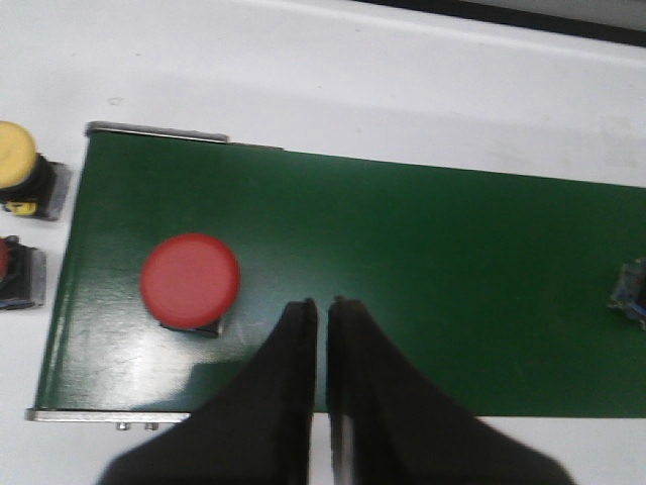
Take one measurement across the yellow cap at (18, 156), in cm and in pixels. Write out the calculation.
True size ≈ 3.1 cm
Opposite edges: (18, 125), (18, 183)
Apparent size = 183 − 125 = 58 px
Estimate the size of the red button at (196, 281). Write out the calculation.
True size ≈ 4.0 cm
Opposite edges: (140, 281), (238, 281)
Apparent size = 238 − 140 = 98 px
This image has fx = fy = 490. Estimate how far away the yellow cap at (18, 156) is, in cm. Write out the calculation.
Distance = focal length × true size / apparent size = 490 × 3.1 / 58 = 26.2 cm
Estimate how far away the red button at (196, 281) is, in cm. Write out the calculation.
Distance = focal length × true size / apparent size = 490 × 4.0 / 98 = 20.0 cm
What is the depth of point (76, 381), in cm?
24.4
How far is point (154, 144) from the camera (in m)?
0.28
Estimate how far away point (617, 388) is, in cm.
29.3
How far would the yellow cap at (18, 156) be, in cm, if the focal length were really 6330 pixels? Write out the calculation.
Distance = focal length × true size / apparent size = 6330 × 3.1 / 58 = 338.3 cm
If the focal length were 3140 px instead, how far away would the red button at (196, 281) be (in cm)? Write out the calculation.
Distance = focal length × true size / apparent size = 3140 × 4.0 / 98 = 128.2 cm
